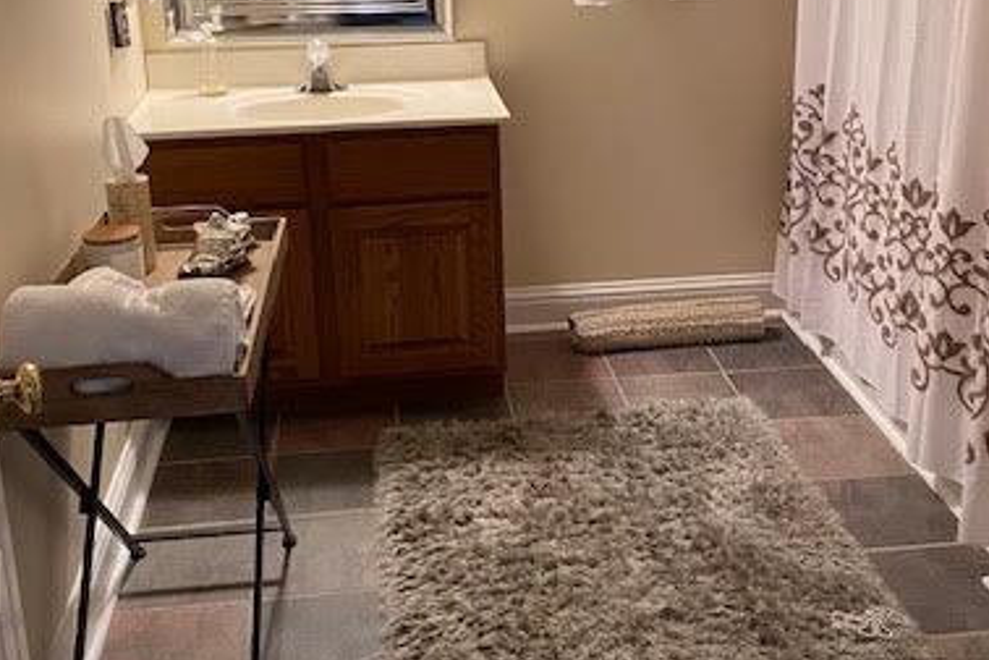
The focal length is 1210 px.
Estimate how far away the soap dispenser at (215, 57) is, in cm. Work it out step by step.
Edge pixels: (213, 8), (214, 96)
Actual size ≈ 24.6 cm
Apparent size = √((214 - 213)² + (96 - 8)²) = 88 px
Depth = focal length · actual size / apparent size = 1210 · 24.6 / 88 = 338.2 cm
